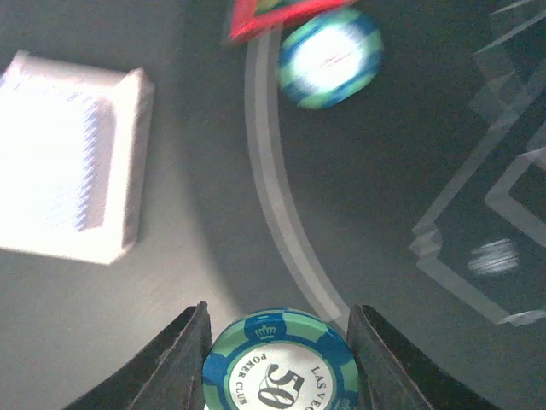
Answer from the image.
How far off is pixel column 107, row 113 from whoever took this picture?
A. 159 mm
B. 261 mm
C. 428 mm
A
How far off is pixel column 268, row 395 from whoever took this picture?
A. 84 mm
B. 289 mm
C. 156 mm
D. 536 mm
A
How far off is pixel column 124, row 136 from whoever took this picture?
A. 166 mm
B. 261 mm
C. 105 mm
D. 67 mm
A
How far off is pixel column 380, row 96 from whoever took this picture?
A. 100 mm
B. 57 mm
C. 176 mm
C
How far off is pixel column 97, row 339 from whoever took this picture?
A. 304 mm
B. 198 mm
B
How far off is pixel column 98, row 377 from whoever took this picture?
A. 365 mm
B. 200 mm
B
